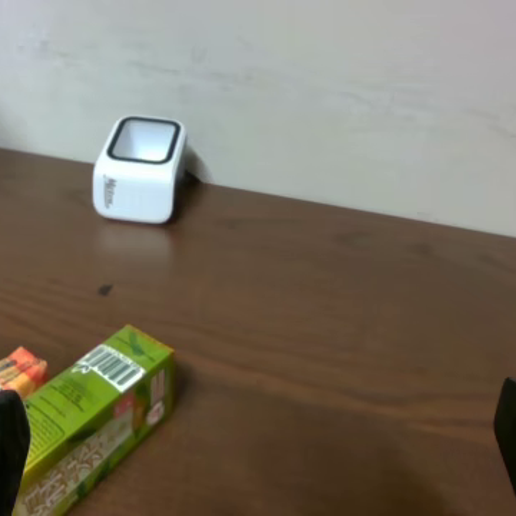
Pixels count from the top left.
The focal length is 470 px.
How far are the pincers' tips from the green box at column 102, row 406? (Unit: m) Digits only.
0.157

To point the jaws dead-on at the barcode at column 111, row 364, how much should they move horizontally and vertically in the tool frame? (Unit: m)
left 0.077 / down 0.086

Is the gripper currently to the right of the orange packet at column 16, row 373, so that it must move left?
Yes.

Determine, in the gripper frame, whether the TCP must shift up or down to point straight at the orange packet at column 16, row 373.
down

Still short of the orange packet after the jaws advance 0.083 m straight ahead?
Yes.

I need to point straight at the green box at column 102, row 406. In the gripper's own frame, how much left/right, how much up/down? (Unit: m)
left 0.074 / down 0.090

